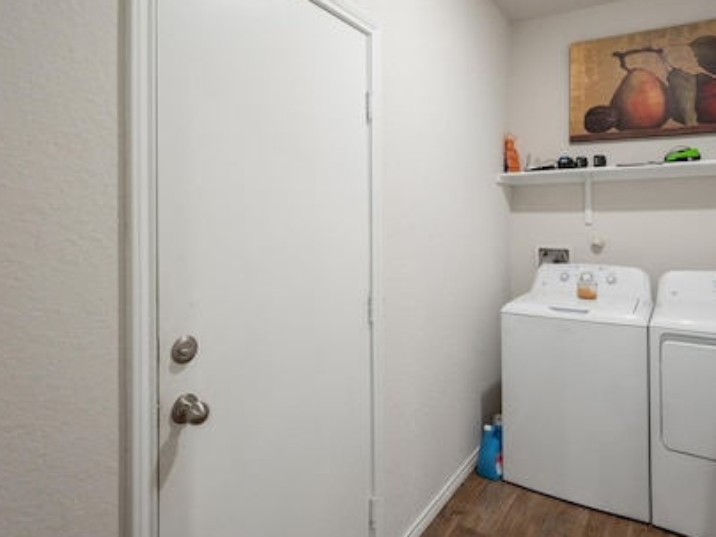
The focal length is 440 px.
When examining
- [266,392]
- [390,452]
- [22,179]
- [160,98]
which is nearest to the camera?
[22,179]

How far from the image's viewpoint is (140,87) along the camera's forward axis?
0.93 m

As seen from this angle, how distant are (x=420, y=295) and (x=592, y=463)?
45.8 inches

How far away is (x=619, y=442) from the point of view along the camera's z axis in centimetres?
196

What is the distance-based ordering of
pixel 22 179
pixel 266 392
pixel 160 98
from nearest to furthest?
pixel 22 179 < pixel 160 98 < pixel 266 392

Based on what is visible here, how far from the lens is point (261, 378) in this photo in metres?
1.25

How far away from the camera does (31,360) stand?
0.86 metres

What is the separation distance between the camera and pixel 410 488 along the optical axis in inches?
75.5

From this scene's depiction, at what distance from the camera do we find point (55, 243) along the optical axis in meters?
0.86

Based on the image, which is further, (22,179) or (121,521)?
(121,521)

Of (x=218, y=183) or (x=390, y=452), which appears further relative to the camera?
(x=390, y=452)

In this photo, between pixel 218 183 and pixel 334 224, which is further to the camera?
pixel 334 224

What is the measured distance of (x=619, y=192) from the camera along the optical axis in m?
2.44

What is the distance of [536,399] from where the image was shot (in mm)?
2167

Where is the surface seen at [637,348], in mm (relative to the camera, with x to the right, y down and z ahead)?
(1250, 353, 1864)

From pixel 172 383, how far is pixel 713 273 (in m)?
2.40

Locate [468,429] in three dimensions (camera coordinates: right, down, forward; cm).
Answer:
(61, 85, 239)

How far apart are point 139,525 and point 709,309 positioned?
7.59 ft

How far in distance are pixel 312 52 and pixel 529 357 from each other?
5.59 ft

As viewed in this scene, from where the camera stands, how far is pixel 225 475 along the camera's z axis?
1188mm

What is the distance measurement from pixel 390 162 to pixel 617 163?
5.39ft

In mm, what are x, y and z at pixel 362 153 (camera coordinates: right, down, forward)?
(25, -408, 1534)

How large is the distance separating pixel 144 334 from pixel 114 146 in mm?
379
